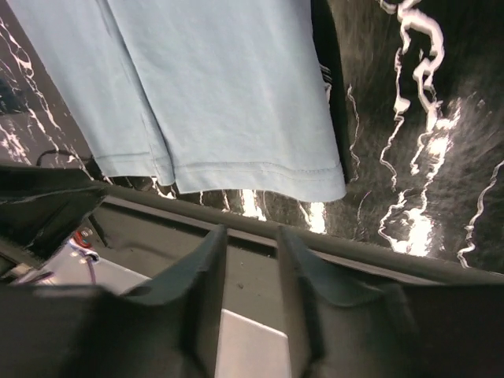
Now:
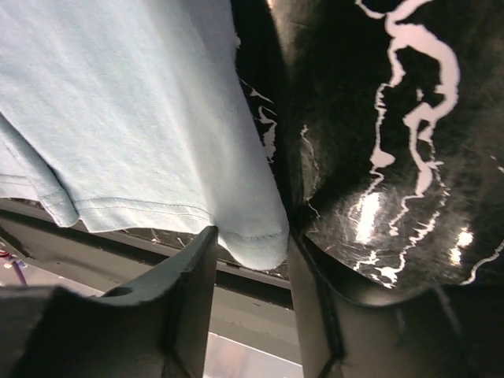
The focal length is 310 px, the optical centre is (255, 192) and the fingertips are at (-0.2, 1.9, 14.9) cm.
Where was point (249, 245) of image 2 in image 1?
[312, 177]
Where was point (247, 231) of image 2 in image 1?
[311, 164]
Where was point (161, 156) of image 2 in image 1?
[249, 120]
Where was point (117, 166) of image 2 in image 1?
[214, 134]
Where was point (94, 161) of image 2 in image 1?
[198, 131]
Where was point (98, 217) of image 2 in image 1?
[189, 180]
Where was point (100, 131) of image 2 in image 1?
[209, 104]
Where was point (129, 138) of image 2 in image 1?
[229, 108]
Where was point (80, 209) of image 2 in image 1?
[177, 173]
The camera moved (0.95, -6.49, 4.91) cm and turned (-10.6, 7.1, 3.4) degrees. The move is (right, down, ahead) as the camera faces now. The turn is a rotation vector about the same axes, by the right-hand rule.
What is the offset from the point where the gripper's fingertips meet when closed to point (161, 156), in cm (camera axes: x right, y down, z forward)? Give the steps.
Same point in image 1: (249, 120)
Lens distortion: small
With the camera's turn undone = (249, 120) rotated by (10.6, -7.1, -3.4) degrees = (202, 57)
Disparity in y = 57 - 156 = -99 px
Pixels from centre = 57 - 192 = -135 px
Depth = (focal length · move down - pixels from centre · move ahead) / disparity = (310 · (-6.49) - (-135) · 4.91) / (-99) = (-2011.9 - (-662.85)) / (-99) = -1349.05 / (-99) = 13.6 cm
Right of the camera = (x - centre x) · depth / focal length = (161 - 255) · 13.6 / 310 = -4.1 cm
Down from the camera = (y - centre y) · depth / focal length = (156 - 192) · 13.6 / 310 = -1.6 cm
From the fingertips = (right, down, depth) - fingertips = (-4.1, -1.6, 13.6) - (-0.2, 1.9, 14.9) = (-3.9, -3.5, -1.3) cm
Would the fingertips close on that exact spot? no
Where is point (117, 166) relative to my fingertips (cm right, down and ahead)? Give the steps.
Same point in image 1: (214, 134)
Lens distortion: small
With the camera's turn undone = (214, 134) rotated by (10.6, -7.1, -3.4) degrees = (165, 73)
Disparity in y = 73 - 166 = -93 px
Pixels from centre = 73 - 192 = -119 px
Depth = (focal length · move down - pixels from centre · move ahead) / disparity = (310 · (-6.49) - (-119) · 4.91) / (-93) = (-2011.9 - (-584.29)) / (-93) = -1427.61 / (-93) = 15.4 cm
Right of the camera = (x - centre x) · depth / focal length = (117 - 255) · 15.4 / 310 = -6.9 cm
Down from the camera = (y - centre y) · depth / focal length = (166 - 192) · 15.4 / 310 = -1.3 cm
From the fingertips = (right, down, depth) - fingertips = (-6.9, -1.3, 15.4) - (-0.2, 1.9, 14.9) = (-6.7, -3.2, 0.5) cm
Would the fingertips close on that exact spot? no
